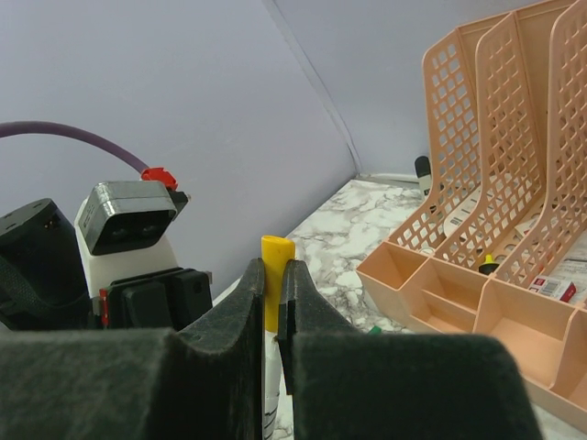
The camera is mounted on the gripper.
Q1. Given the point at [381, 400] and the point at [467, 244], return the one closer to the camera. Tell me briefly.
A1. Looks like the point at [381, 400].

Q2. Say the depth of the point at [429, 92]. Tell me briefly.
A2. Looks like 492 millimeters.

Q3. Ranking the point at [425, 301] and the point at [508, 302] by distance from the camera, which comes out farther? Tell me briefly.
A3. The point at [425, 301], I'd say.

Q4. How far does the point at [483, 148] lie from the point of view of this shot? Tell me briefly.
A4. Around 452 millimeters.

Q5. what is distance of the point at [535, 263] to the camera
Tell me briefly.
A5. 417 millimeters from the camera.

